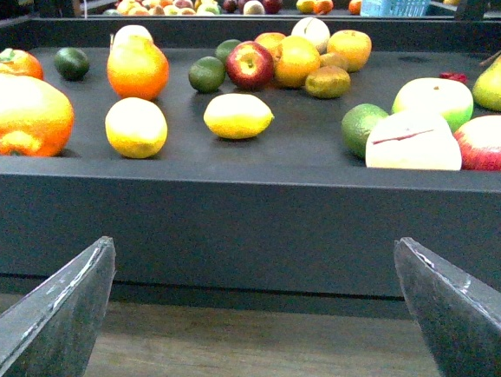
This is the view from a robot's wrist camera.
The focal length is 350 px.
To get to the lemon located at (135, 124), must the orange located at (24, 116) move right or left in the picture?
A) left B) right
B)
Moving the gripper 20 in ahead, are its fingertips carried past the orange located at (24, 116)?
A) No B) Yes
B)
